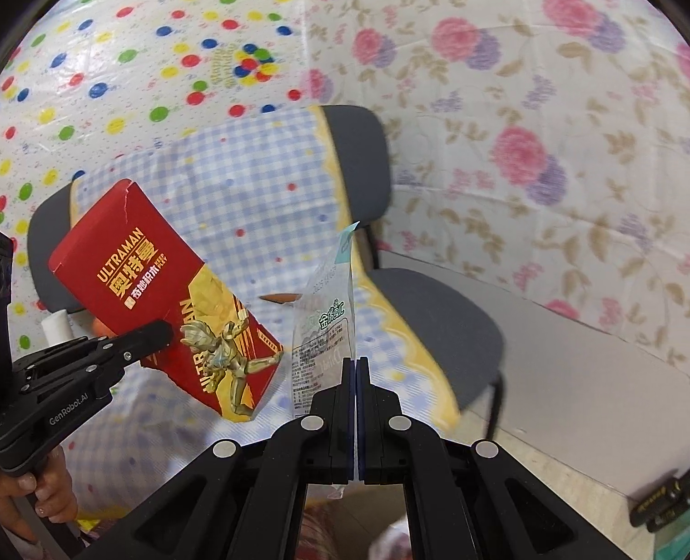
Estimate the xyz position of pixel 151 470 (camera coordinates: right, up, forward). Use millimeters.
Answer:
(-202, -189, 183)

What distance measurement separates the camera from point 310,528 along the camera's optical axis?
240 mm

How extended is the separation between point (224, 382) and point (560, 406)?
67.1cm

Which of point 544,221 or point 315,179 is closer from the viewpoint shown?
point 544,221

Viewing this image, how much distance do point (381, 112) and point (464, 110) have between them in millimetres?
229

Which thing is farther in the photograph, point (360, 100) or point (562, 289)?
point (360, 100)

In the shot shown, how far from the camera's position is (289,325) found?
399 millimetres

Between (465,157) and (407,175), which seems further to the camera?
(407,175)

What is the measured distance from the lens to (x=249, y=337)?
21.9cm

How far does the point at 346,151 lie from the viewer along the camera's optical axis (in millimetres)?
511

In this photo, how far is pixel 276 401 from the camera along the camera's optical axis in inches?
10.34

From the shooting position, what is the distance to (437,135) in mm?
510

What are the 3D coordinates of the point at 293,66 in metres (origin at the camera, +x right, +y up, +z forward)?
(-0.166, 0.672, 0.674)

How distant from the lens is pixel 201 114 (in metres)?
0.579

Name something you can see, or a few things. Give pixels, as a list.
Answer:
- clear plastic snack wrapper (325, 316)

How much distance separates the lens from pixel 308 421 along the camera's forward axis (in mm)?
76

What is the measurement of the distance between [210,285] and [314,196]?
1.195 ft

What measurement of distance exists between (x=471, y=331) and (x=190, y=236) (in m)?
0.493
